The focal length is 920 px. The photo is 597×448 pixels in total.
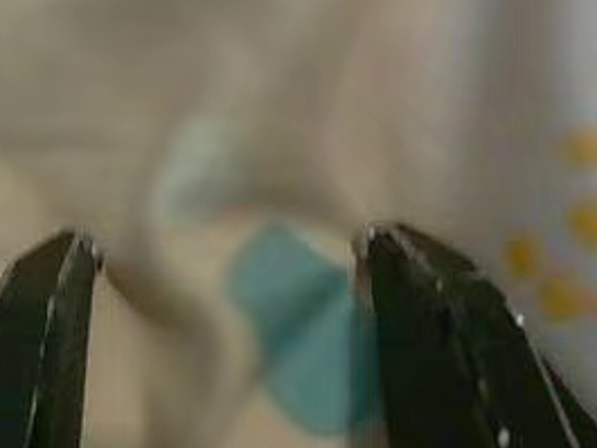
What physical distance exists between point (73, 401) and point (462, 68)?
0.180 ft

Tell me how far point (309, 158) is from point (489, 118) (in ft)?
0.07

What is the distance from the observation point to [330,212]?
0.358 feet

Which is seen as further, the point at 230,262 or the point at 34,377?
the point at 230,262

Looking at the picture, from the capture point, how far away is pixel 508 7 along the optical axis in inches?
4.00

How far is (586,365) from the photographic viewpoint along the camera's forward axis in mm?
99

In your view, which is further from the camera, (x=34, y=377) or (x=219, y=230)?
(x=219, y=230)

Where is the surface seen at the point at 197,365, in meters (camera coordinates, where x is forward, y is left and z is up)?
(0.105, 0.012, -0.016)

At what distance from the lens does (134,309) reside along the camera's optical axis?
108mm

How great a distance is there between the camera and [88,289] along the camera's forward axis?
0.10 m

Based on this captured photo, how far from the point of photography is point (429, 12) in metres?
0.10

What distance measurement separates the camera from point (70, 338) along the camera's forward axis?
0.302ft

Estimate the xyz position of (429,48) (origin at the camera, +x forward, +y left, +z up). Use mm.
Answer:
(105, -14, 20)

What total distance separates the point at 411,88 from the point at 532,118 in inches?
0.53

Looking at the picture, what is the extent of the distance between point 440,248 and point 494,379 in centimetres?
1.9

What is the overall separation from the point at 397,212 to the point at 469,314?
2.3 cm

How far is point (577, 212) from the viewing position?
0.10m

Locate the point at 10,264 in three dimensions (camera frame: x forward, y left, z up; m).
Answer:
(0.097, 0.031, -0.004)

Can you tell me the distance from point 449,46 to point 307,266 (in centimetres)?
2.9

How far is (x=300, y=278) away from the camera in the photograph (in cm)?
10.8
